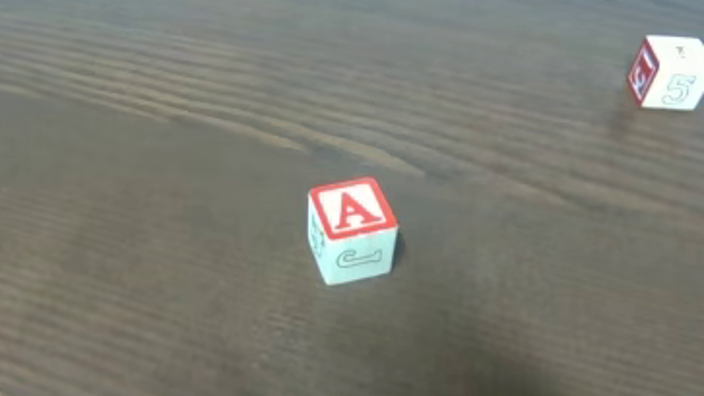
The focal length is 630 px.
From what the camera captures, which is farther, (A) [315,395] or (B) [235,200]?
(B) [235,200]

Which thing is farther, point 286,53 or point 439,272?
point 286,53

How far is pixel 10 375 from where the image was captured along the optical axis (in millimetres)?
227

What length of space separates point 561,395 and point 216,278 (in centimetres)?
14.5

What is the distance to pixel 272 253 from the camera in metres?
0.277

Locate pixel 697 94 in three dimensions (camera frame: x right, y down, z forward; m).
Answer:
(0.189, -0.057, 0.358)

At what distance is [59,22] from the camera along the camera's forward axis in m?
0.395

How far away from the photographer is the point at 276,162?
317 millimetres

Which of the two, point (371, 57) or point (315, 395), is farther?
point (371, 57)

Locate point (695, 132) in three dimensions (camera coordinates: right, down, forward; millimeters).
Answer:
(186, -35, 354)

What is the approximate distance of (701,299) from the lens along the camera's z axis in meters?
0.275

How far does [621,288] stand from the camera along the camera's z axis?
0.906ft

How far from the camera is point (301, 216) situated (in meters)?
0.293

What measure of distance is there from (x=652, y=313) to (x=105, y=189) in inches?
9.89

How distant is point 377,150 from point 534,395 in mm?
144

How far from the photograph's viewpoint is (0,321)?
243mm

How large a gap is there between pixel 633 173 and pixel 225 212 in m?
0.206

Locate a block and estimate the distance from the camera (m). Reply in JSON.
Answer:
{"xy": [353, 233], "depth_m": 0.249}
